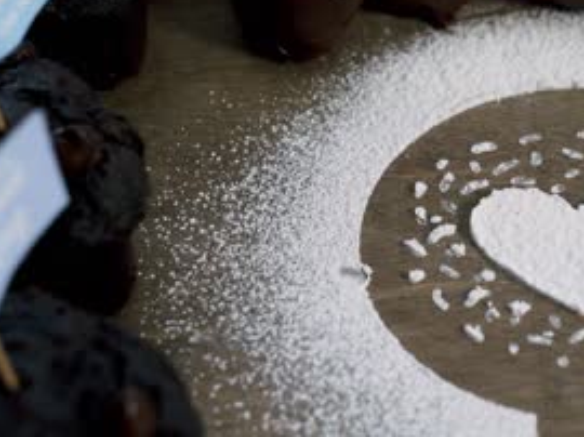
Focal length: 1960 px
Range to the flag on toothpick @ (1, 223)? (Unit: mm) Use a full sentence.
In this image, the depth of the flag on toothpick @ (1, 223) is roughly 407 mm.

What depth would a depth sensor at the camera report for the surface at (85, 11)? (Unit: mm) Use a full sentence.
Seen from the camera, the surface at (85, 11) lies at a depth of 531 mm.

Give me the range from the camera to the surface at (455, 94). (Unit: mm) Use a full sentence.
The z-distance from the camera to the surface at (455, 94) is 563 mm.

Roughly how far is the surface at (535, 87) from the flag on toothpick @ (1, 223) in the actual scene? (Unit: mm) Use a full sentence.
The surface at (535, 87) and the flag on toothpick @ (1, 223) are 202 mm apart.

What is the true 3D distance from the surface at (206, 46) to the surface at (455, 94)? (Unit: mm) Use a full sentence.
The vector from the surface at (206, 46) to the surface at (455, 94) has a length of 76 mm.

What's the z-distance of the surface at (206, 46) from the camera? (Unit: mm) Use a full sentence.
From the viewpoint of this photo, the surface at (206, 46) is 577 mm away.

